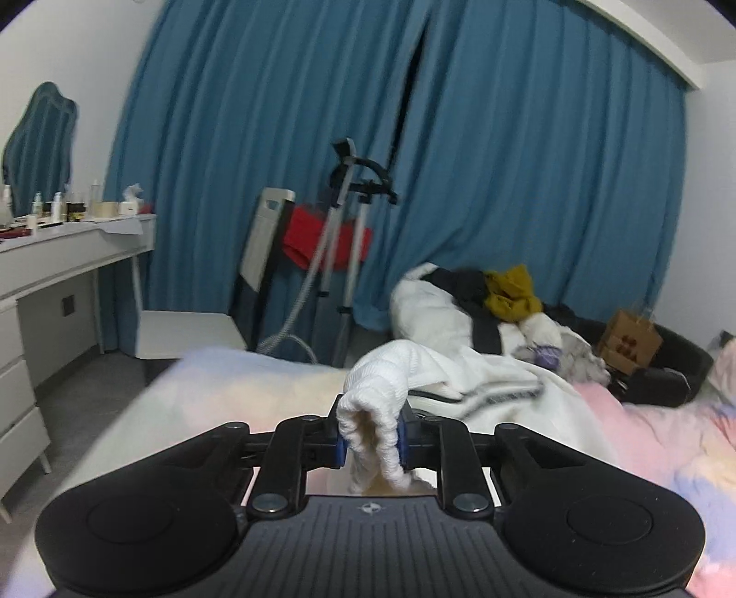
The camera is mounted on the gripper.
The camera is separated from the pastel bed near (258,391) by forty-seven centimetres.
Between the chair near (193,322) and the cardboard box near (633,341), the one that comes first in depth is the chair.
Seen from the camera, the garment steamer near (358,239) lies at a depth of one hundred twenty-nine centimetres.
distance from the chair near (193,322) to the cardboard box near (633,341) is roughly two hundred thirteen centimetres
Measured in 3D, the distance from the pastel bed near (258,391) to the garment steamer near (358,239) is ninety-three centimetres.
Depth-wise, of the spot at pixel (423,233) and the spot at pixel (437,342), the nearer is the spot at pixel (437,342).
